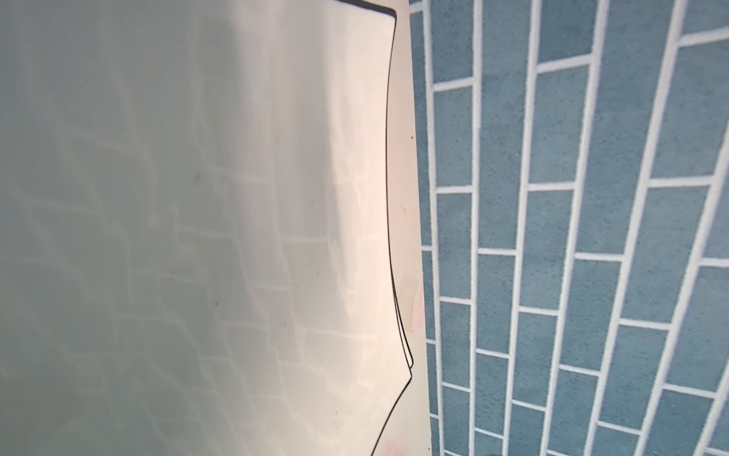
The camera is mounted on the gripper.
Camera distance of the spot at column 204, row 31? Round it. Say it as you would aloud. twelve centimetres
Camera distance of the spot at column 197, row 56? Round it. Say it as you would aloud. twelve centimetres
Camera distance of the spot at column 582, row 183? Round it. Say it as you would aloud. thirty-five centimetres
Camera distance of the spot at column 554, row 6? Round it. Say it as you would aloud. thirty-two centimetres
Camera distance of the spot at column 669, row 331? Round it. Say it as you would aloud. thirty-six centimetres
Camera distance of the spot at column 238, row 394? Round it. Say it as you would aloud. fourteen centimetres
